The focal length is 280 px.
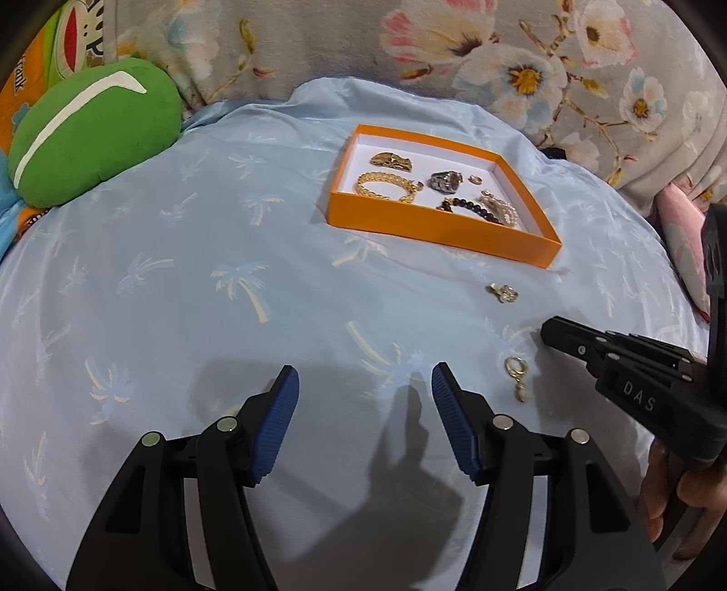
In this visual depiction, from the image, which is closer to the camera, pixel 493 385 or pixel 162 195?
pixel 493 385

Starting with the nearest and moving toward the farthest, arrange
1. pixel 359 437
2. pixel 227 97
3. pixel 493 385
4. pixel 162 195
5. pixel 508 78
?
pixel 359 437
pixel 493 385
pixel 162 195
pixel 508 78
pixel 227 97

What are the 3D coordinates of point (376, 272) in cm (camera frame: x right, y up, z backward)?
(0.9, 1.5, -18.5)

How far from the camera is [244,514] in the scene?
0.135 ft

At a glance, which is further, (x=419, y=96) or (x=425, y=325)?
(x=419, y=96)

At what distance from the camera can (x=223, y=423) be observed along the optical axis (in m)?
0.069

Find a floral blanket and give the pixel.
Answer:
[500,59]

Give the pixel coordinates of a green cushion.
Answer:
(91, 137)

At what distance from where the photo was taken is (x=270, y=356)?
0.135 m

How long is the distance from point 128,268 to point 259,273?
0.372 ft

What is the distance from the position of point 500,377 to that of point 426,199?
0.190 metres

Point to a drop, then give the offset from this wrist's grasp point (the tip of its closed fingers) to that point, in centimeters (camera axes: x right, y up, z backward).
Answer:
(518, 375), offset (9.3, -1.3, -1.4)

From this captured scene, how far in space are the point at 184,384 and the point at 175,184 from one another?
9.37 inches

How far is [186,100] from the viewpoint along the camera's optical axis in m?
0.354

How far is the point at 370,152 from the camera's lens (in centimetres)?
32.7

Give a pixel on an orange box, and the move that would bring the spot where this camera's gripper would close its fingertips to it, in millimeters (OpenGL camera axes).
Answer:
[436,232], offset (57, 84, -79)

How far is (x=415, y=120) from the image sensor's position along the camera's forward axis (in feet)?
1.213

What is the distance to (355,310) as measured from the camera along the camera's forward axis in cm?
16.3

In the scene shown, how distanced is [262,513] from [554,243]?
27.6 cm

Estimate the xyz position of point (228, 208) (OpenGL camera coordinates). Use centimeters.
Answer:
(-11.9, 7.6, -21.7)

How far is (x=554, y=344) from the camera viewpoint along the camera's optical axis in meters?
0.152
